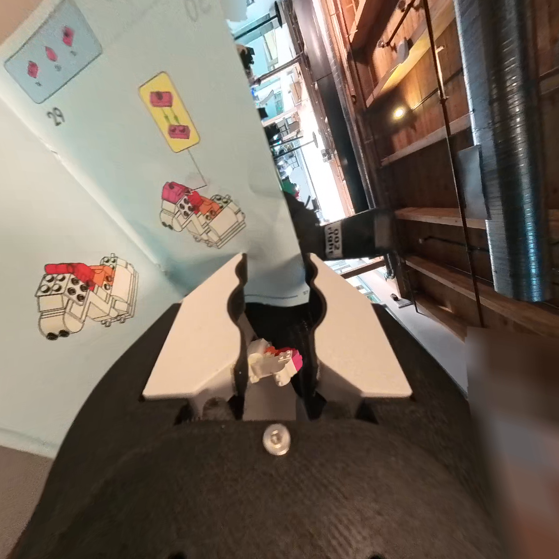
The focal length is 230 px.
- How far is the light-blue instruction booklet at (127, 169) from where the picture was taken? Report lengths in mm. Reply in plain English.
- I'd say 142 mm.
- Less than 60 mm from the camera: is that where the spot at (146, 28) is? True or false?
- False.
- Camera distance of the spot at (495, 92)? Report lengths in mm. Reply in plain English.
- Maybe 1784 mm.
- How long would a straight line from the light-blue instruction booklet at (127, 169) to the spot at (146, 28) be? Report lengths in mm. Reply in plain English.
- 68 mm or so.
